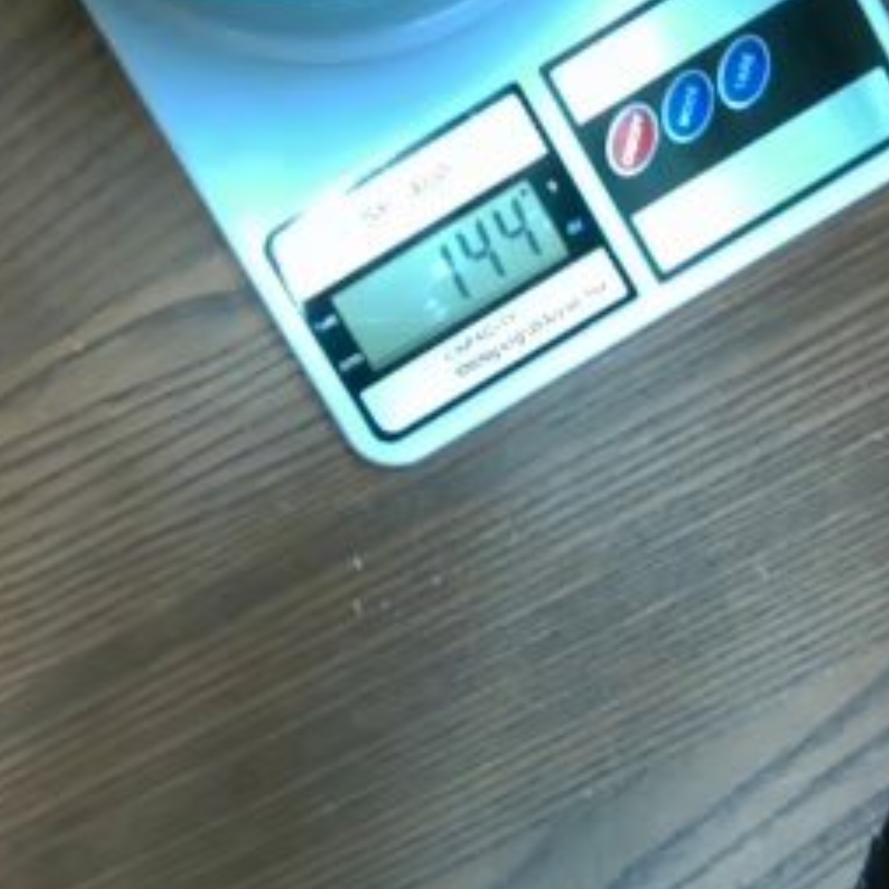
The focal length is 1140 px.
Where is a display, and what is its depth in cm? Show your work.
Position in the image: (460, 271)
Opposite edges: (352, 332), (552, 217)
Span in pixels = √((552 − 352)² + (332 − 217)²) = 231 px
Physical span ≈ 5.2 cm
Depth = focal length × physical span ÷ span in pixels = 1140 × 5.2 ÷ 231 = 25.7 cm
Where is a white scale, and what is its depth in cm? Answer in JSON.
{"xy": [484, 187], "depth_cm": 25.6}
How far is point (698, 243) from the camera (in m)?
0.258
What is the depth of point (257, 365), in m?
0.281
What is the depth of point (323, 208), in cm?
25.7
